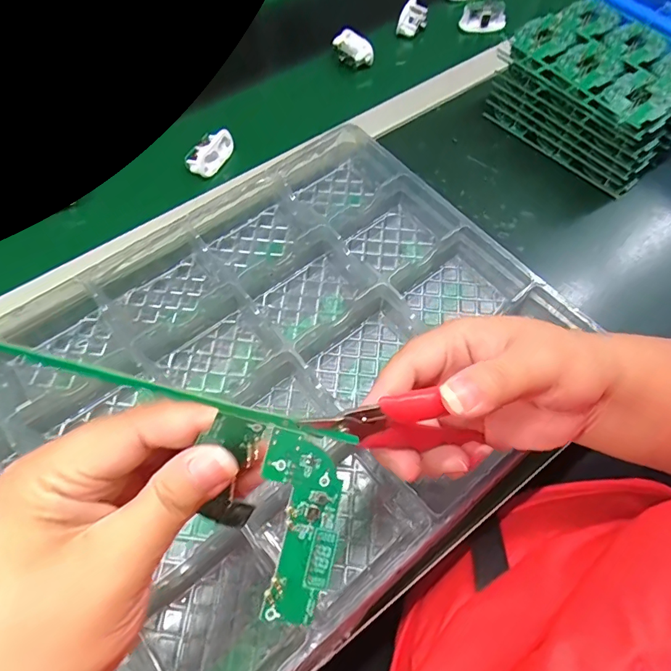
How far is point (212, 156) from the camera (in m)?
0.46
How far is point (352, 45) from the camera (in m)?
0.54
